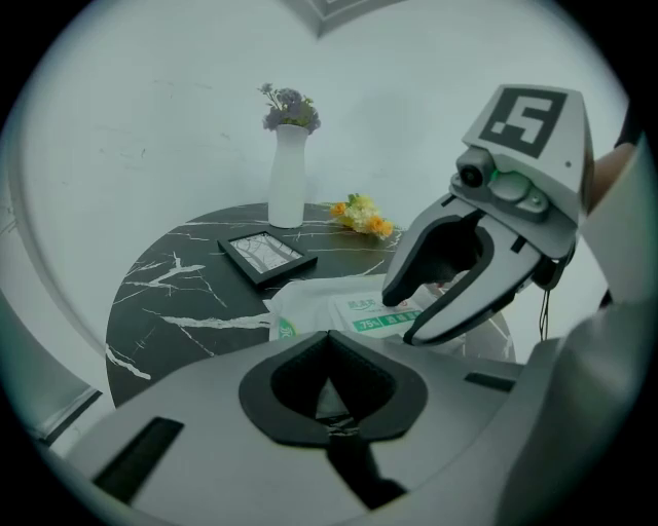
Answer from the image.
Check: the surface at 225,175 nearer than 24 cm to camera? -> No
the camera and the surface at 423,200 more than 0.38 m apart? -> Yes
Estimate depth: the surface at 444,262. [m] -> It's about 0.130 m away.
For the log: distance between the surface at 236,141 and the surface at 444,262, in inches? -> Somewhere around 24.2 in.
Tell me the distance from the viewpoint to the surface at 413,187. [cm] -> About 53.7 cm.
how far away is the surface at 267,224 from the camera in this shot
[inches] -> The surface at 267,224 sits about 15.2 in away.
